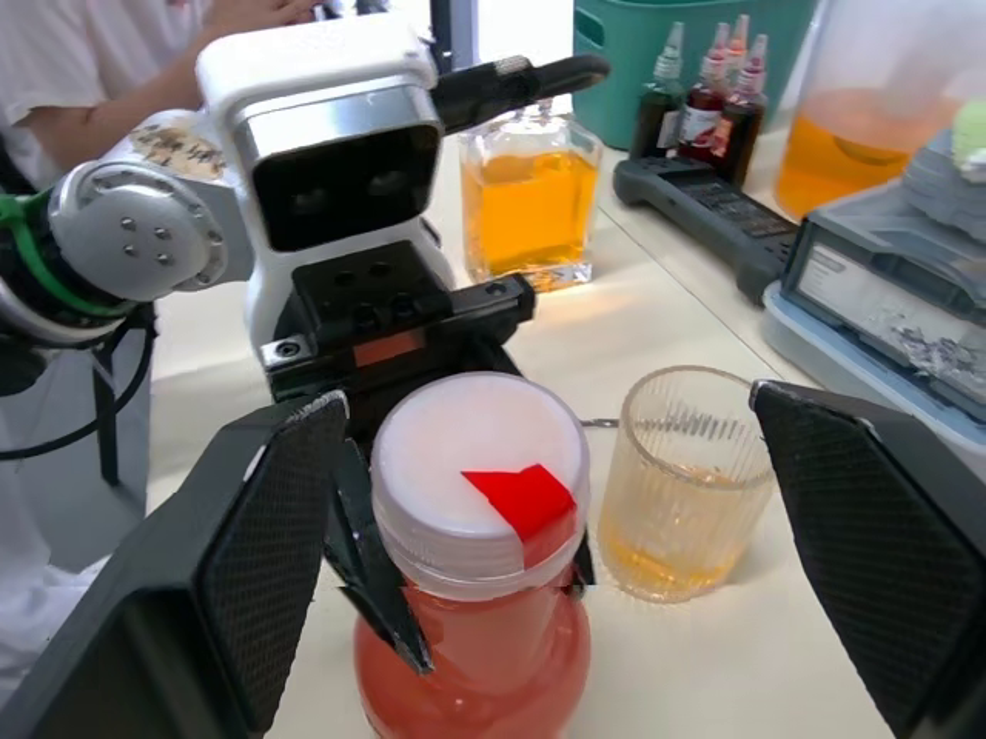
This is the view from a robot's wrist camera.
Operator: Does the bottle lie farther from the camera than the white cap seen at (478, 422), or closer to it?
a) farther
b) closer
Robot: a)
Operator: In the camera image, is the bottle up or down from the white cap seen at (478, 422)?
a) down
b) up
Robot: b)
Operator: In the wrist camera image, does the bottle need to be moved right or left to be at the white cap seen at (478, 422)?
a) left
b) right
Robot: a)
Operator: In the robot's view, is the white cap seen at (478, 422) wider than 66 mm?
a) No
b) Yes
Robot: a)
